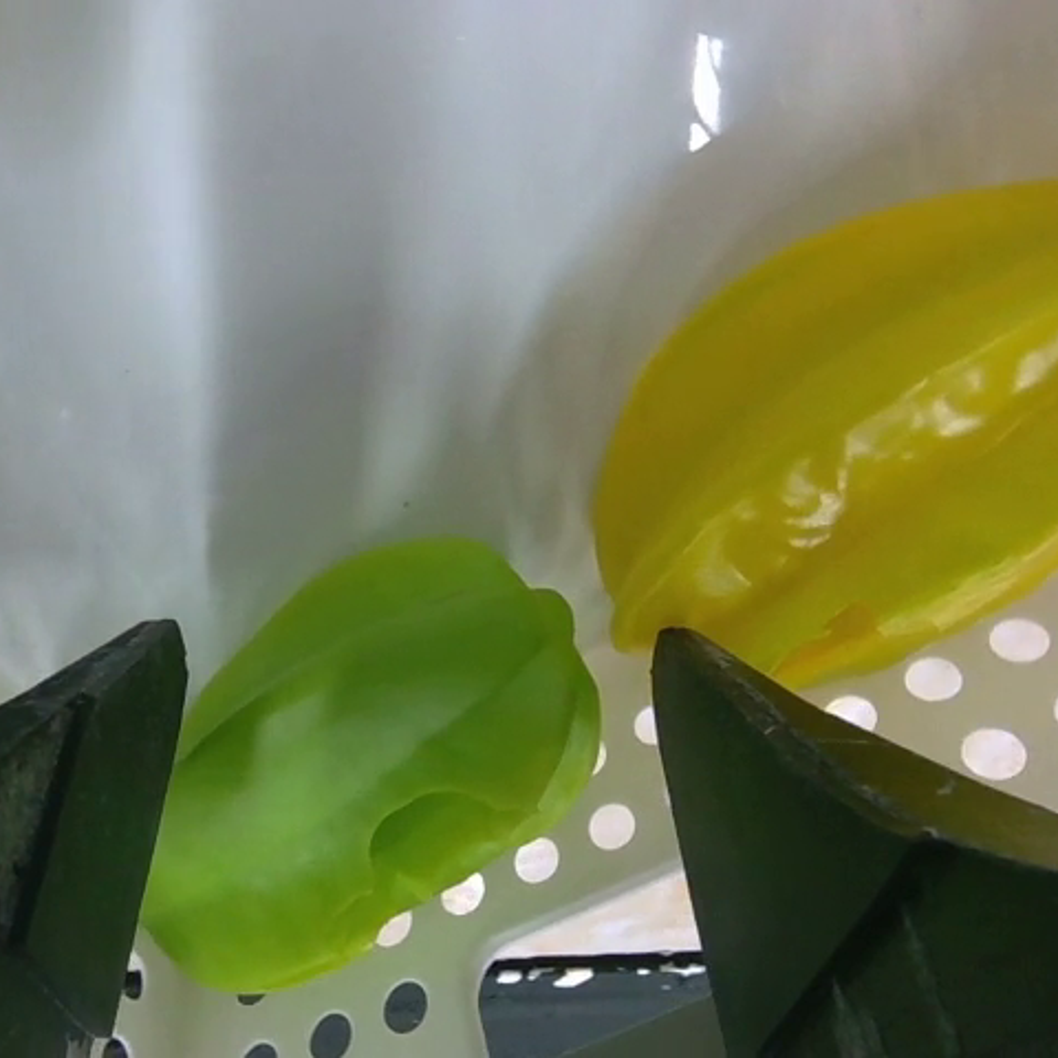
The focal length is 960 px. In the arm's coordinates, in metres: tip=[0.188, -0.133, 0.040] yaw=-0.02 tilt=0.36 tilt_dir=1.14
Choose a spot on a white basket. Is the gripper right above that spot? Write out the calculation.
White basket: pixel (203, 342)
Where the gripper would land: (410, 652)
Gap right in the image ~ -0.028 m
Gap up in the image ~ 0.043 m
Image right, in the arm's axes = (cos(yaw), sin(yaw)) = (cos(-0.02), sin(-0.02)) = (1.000, -0.020)
Image up, in the arm's axes = (-sin(yaw), cos(yaw)) = (0.020, 1.000)
Move = gap right * image right + gap up * image up = -0.028 * (1.000, -0.020) + 0.043 * (0.020, 1.000) = (-0.027, 0.044) m
Target = tip + move = (0.188, -0.133) + (-0.027, 0.044) = (0.161, -0.089) m
Distance to move = sqrt((-0.027)**2 + 0.044**2) = 0.052 m
Lined up (within 0.02 m)? 0.052 >= 0.02, so no
